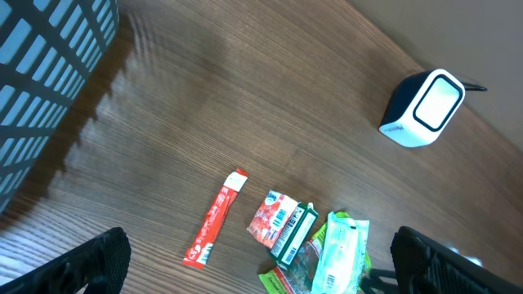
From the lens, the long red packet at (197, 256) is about 373 millimetres away.
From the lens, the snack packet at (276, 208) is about 371 millimetres away.
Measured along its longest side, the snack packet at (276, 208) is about 72 millimetres.
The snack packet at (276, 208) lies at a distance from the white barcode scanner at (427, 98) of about 310 millimetres.
